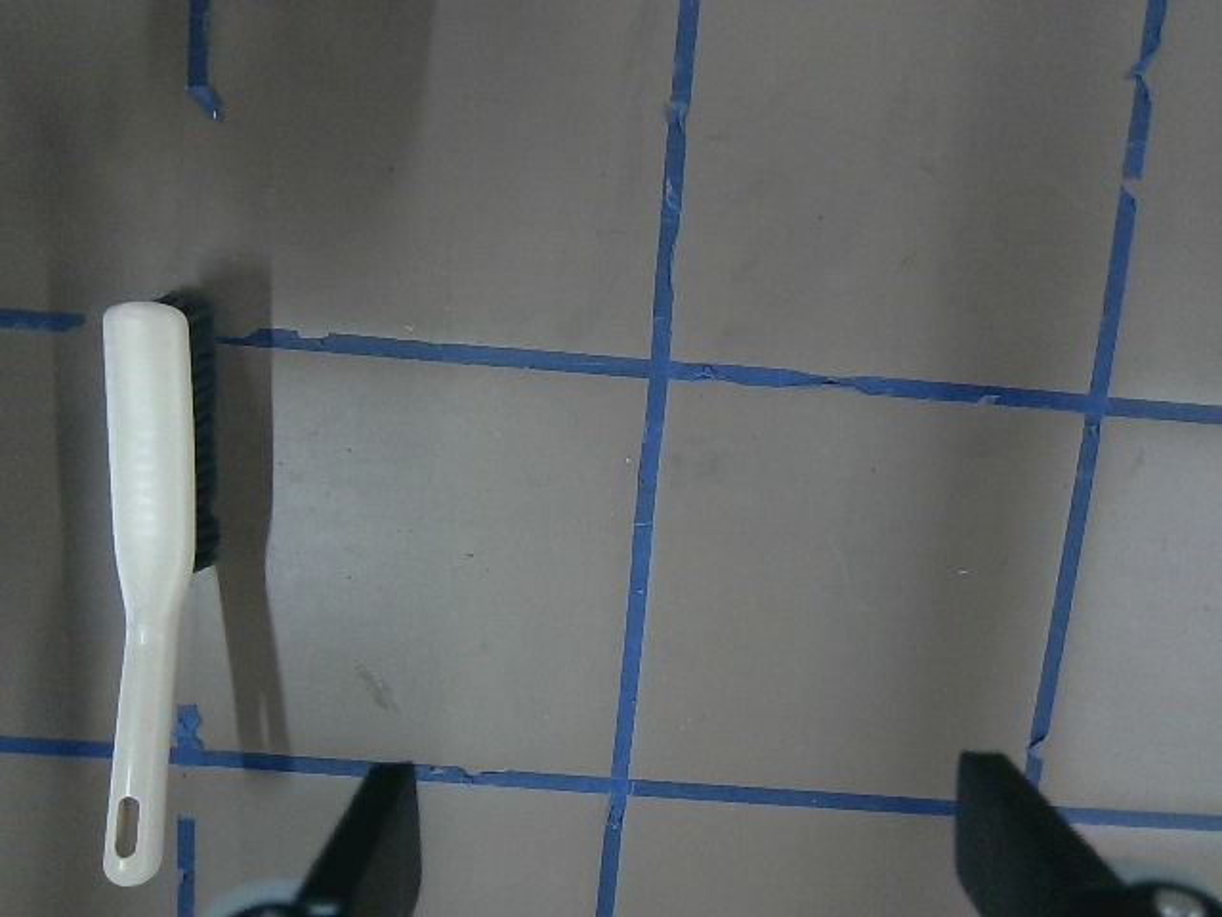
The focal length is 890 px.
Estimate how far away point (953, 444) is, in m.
0.483
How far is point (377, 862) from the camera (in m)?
0.121
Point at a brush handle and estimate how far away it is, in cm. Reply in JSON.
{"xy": [149, 430], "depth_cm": 41.6}
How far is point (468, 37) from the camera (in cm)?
44.5
